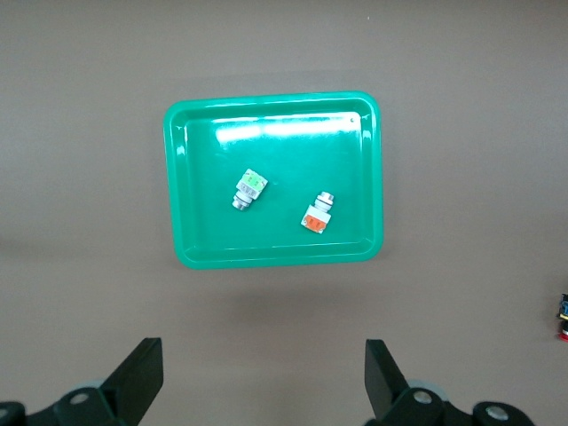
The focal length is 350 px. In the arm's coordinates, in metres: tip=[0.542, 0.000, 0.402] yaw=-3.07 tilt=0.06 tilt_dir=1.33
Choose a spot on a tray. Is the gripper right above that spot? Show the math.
Tray: at (274, 160)
Spot straight below the gripper: (285, 219)
Offset right in the image ~ -0.016 m
Offset up in the image ~ 0.096 m
Image right, in the arm's axes = (cos(yaw), sin(yaw)) = (cos(-3.07), sin(-3.07)) = (-0.997, -0.072)
Image up, in the arm's axes = (-sin(yaw), cos(yaw)) = (0.072, -0.997)
Move = offset right * image right + offset up * image up = -0.016 * (-0.997, -0.072) + 0.096 * (0.072, -0.997) = (0.023, -0.095) m
New position = tip + move = (0.542, 0.000) + (0.023, -0.095) = (0.565, -0.095) m
Length of the move = sqrt(0.023**2 + (-0.095)**2) = 0.098 m
Lined up (within 0.02 m)? 0.098 >= 0.02, so no
